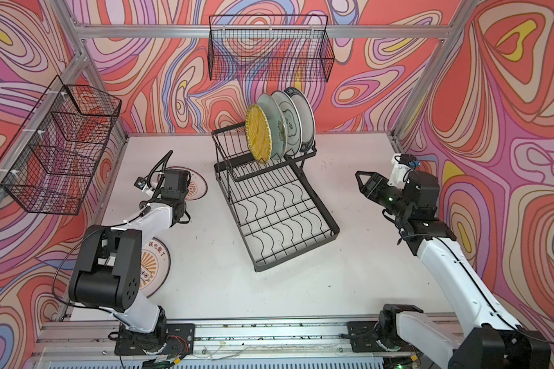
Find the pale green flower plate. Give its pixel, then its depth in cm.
(271, 109), 82.5 cm
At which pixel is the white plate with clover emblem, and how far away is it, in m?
(294, 140), 0.848 m
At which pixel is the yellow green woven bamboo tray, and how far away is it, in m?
(257, 131), 0.867 m
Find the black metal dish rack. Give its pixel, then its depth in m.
(288, 215), 0.965 m
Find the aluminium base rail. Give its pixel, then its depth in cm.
(347, 350), 74.7 cm
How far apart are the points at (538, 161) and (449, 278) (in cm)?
40.8
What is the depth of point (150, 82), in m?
1.07
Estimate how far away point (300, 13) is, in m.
0.90
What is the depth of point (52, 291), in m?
0.44
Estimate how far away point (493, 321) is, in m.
0.42
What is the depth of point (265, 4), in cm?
87.9
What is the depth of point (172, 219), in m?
0.69
